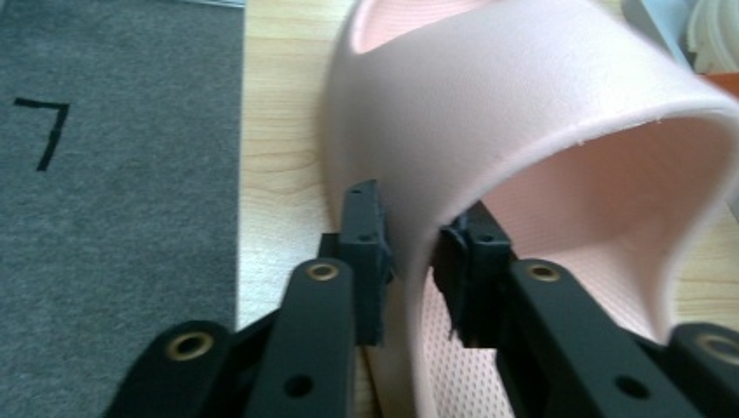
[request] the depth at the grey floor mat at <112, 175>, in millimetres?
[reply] 841
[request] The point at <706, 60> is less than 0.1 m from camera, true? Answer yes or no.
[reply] no
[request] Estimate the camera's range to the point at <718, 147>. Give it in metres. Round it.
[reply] 0.11
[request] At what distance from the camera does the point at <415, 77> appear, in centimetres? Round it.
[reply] 11
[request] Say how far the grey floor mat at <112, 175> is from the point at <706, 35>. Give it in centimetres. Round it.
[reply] 99
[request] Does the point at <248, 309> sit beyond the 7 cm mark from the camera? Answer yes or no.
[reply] yes
